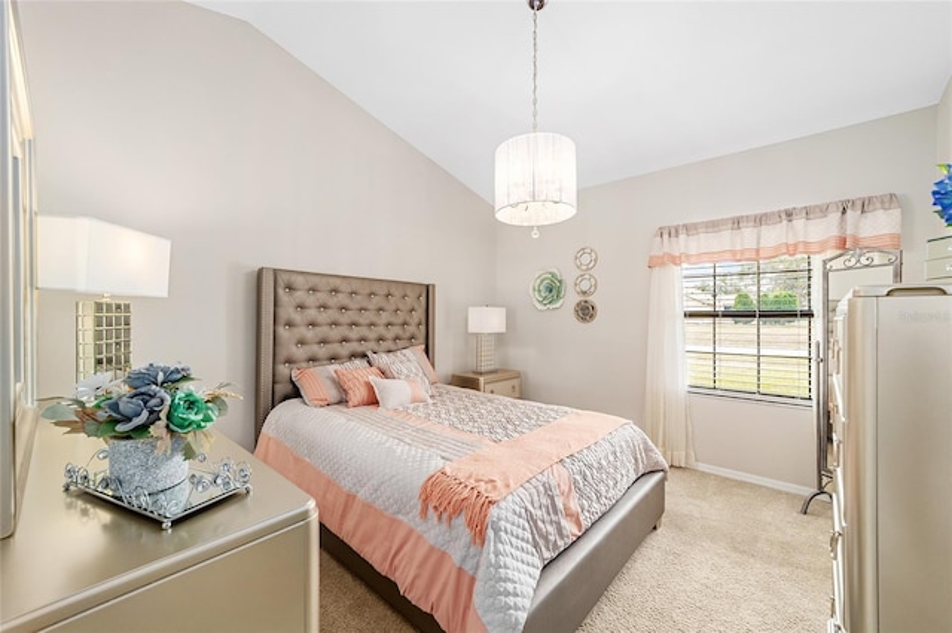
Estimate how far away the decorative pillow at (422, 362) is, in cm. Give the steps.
Endpoints: (412, 346), (437, 382)
Real size ≈ 37.4 cm
Size in the image = sqrt((437 - 412)^2 + (382 - 346)^2) = 44 px
Focal length ≈ 400 px
Distance from the camera = focal length * real size / size in the image = 400 * 37.4 / 44 = 340.0 cm
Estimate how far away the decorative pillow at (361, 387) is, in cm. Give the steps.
Endpoints: (335, 375), (382, 375)
Real size ≈ 32.0 cm
Size in the image = 382 - 335 = 47 px
Distance from the camera = focal length * real size / size in the image = 400 * 32.0 / 47 = 272.3 cm
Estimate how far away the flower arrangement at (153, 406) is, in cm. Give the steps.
Endpoints: (44, 408), (207, 445)
Real size ≈ 32.4 cm
Size in the image = sqrt((207 - 44)^2 + (445 - 408)^2) = 167 px
Distance from the camera = focal length * real size / size in the image = 400 * 32.4 / 167 = 77.6 cm
